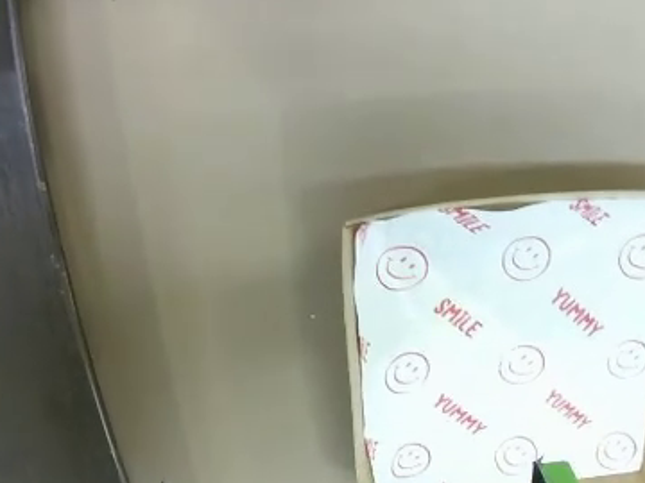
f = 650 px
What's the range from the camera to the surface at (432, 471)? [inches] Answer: Roughly 10 inches.
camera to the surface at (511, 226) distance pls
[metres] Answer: Depth: 0.22 metres.
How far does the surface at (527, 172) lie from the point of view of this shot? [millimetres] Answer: I'd estimate 212 millimetres.
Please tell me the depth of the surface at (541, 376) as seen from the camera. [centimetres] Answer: Close to 24 centimetres.
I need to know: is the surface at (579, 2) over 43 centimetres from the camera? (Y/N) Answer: N
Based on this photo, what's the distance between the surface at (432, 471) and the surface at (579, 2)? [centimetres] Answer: About 19 centimetres apart.
